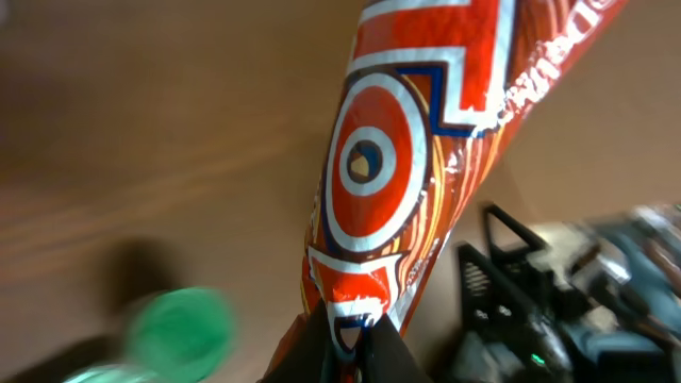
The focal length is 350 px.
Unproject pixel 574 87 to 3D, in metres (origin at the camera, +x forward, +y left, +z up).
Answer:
(0.676, -0.456, 0.206)

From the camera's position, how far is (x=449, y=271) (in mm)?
583

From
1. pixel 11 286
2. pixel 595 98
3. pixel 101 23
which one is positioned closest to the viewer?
pixel 11 286

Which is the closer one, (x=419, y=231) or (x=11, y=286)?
(x=419, y=231)

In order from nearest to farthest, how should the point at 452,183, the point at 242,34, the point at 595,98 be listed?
the point at 452,183
the point at 242,34
the point at 595,98

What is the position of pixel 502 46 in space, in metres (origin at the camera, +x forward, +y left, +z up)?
(0.071, -0.033, 0.030)

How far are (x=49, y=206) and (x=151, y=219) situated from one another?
0.243ft

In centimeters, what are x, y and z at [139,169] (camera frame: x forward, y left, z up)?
(32.3, 19.1, 2.1)

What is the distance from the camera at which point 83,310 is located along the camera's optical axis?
0.885 ft

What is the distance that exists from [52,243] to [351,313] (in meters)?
0.300

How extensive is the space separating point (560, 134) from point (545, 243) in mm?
471

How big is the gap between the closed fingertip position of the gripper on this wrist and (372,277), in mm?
25

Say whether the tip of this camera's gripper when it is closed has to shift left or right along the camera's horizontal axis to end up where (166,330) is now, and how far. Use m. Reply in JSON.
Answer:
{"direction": "left", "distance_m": 0.120}

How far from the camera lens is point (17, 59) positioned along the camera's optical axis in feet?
0.935

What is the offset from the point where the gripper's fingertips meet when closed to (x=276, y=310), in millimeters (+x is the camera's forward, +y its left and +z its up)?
(276, 71, -94)

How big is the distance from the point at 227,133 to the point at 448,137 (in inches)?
13.98

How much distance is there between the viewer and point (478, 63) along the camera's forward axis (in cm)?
7.1

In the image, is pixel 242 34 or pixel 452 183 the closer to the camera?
pixel 452 183

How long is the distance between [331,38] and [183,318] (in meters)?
0.462

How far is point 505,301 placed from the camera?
0.290 m

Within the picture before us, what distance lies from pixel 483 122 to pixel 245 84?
0.398 metres

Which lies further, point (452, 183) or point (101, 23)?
point (101, 23)

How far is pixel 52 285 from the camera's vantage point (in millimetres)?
262

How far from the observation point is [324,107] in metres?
0.497

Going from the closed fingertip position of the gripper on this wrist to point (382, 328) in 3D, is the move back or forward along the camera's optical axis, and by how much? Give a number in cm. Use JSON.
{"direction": "back", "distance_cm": 2.3}

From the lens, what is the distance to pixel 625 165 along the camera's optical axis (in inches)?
26.62

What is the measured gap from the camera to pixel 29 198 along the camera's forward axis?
0.266 meters
